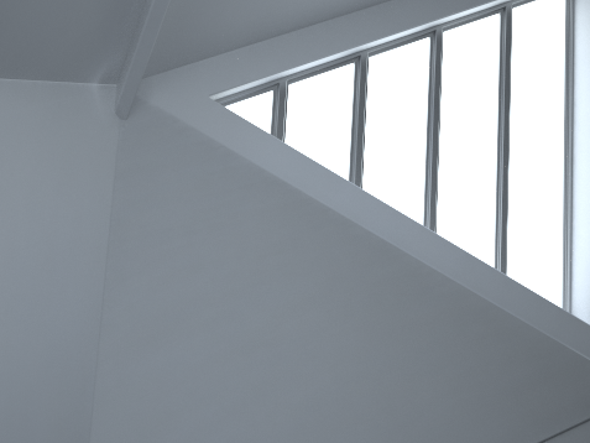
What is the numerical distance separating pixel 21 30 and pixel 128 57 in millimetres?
2131

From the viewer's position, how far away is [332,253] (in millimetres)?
15094

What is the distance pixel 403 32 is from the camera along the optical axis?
53.8ft

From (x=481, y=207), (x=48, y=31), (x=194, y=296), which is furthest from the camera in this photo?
(x=481, y=207)

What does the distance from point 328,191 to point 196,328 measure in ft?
9.05

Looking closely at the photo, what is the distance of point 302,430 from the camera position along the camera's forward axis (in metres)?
14.4

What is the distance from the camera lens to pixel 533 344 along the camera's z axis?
1623cm

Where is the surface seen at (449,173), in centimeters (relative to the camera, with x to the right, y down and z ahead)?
(237, -73, 1688)

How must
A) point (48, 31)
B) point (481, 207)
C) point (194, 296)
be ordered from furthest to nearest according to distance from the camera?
point (481, 207)
point (194, 296)
point (48, 31)

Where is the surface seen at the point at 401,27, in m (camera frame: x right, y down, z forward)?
(1.56, -2.84, 16.24)

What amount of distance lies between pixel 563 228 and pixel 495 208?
1295mm

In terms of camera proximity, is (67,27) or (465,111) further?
(465,111)

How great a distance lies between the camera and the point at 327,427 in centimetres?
1460

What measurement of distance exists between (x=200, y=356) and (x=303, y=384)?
149 cm

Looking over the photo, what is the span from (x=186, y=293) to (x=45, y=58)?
3.53 m

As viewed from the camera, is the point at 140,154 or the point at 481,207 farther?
the point at 481,207

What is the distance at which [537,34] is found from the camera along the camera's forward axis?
18.1 meters

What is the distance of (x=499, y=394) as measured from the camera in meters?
15.8

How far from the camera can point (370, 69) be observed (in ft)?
54.5

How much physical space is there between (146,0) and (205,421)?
5.28 metres

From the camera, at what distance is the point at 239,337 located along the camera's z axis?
563 inches

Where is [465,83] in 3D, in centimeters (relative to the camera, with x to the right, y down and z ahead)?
(267, -216, 1730)

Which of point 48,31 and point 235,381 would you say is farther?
point 235,381
